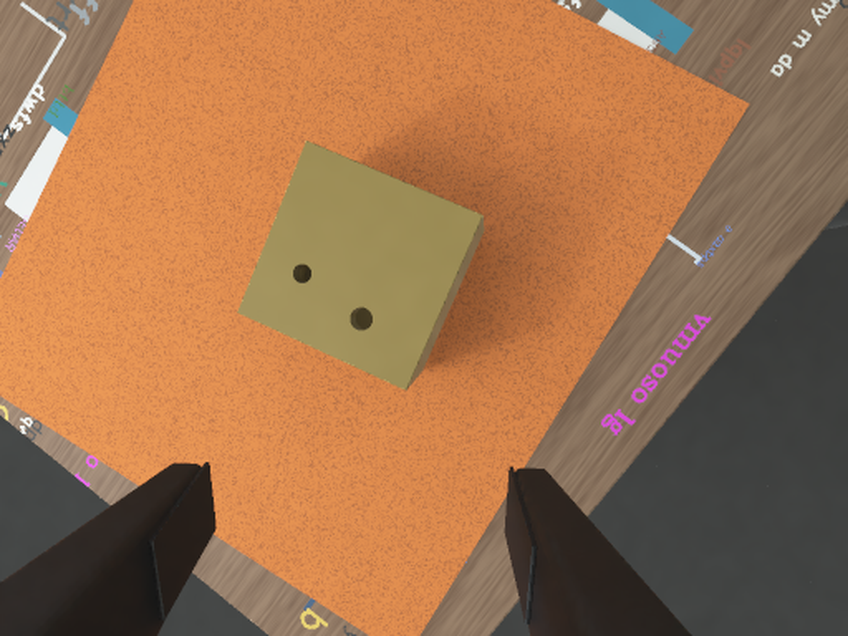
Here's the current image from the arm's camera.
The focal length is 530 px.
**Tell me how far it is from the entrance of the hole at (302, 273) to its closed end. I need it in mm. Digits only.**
20

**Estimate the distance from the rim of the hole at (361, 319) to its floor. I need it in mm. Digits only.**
13

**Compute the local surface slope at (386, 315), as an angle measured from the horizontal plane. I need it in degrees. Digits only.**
0

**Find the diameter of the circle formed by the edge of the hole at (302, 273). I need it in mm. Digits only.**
11

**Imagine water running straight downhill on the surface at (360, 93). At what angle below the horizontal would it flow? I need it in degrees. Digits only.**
0

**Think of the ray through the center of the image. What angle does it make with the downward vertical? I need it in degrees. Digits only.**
7

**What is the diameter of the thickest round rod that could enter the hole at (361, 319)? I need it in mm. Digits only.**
13

